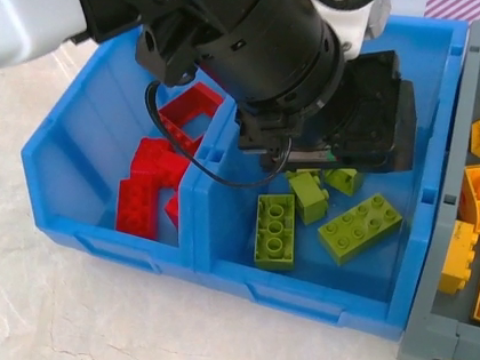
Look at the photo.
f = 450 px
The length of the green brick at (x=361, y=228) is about 6.4 cm.
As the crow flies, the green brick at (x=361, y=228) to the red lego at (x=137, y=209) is 20.0 cm.
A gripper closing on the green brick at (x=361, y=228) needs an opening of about 3.4 cm.
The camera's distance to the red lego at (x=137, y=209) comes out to 41.1 cm.
